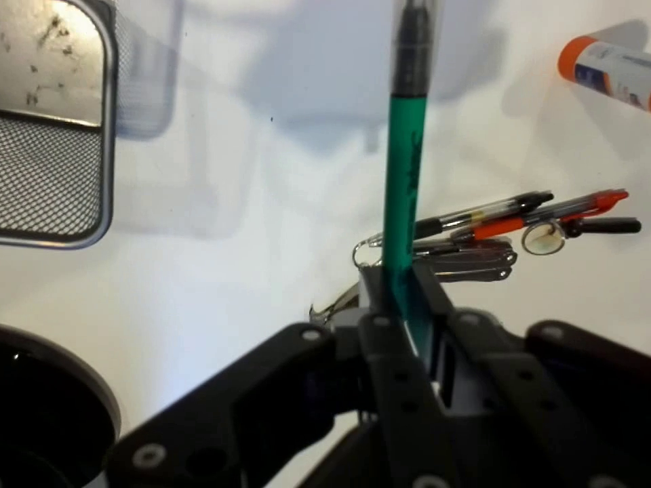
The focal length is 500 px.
1. Identify the one closer to the camera: the point at <463, 401> or the point at <398, 181>.
A) the point at <398, 181>
B) the point at <463, 401>
B
2. Where along the depth axis is the point at <531, 27>, counting from the camera?
A) 5.7 inches
B) 2.7 inches
C) 1.3 inches
D) 12.1 inches
D
3. Estimate the camera's range to the point at <179, 290>.
A) 8.9 inches
B) 13.6 inches
C) 5.8 inches
D) 3.7 inches
B
